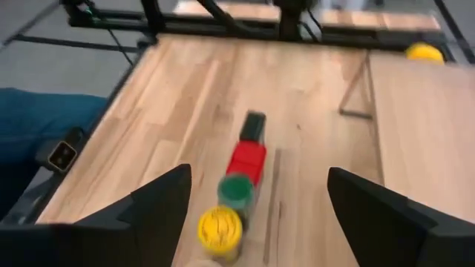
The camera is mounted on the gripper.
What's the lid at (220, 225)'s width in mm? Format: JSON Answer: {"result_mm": 47}
